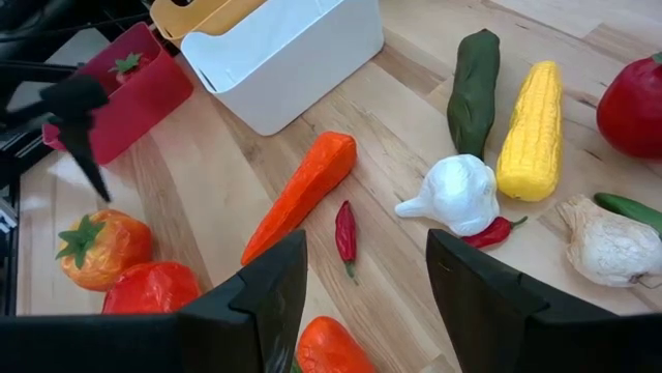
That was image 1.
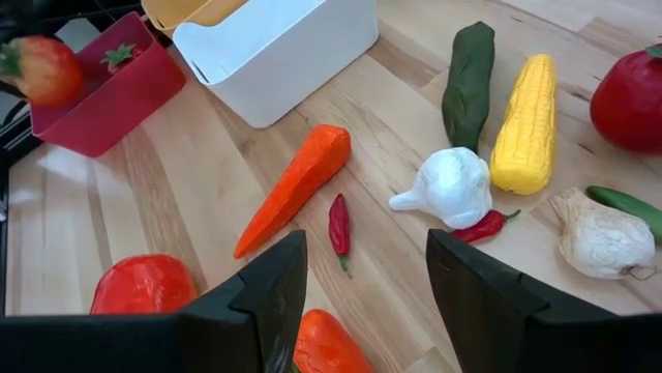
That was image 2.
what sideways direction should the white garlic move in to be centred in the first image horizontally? Left
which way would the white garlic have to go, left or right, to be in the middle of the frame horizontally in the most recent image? Left
